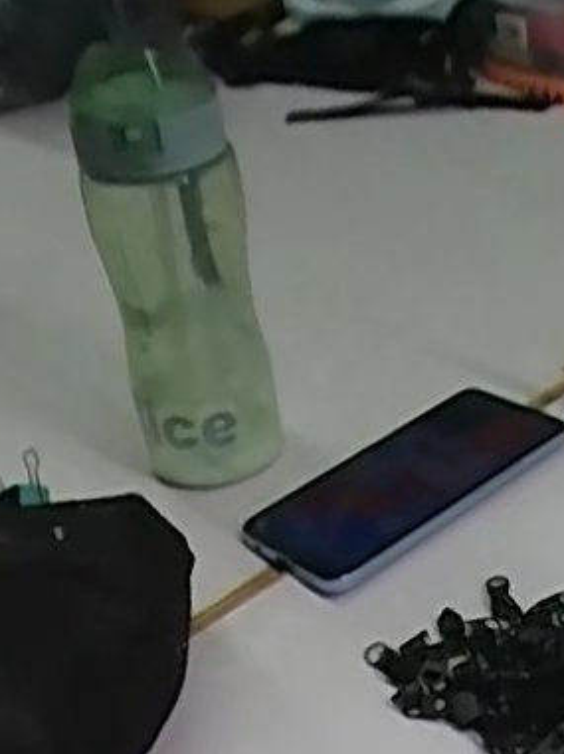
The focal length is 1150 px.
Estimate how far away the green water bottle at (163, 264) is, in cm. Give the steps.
Opposite edges: (123, 40), (222, 487)
Physical size across the view ≈ 21.8 cm
Size in pixels = √((222 − 123)² + (487 − 40)²) = 458 px
Distance = focal length × physical size / size in pixels = 1150 × 21.8 / 458 = 54.7 cm
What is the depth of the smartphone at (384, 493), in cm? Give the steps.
Opposite edges: (275, 567), (539, 410)
Physical size across the view ≈ 15.1 cm
Size in pixels = √((539 − 275)² + (567 − 410)²) = 307 px
Distance = focal length × physical size / size in pixels = 1150 × 15.1 / 307 = 56.6 cm
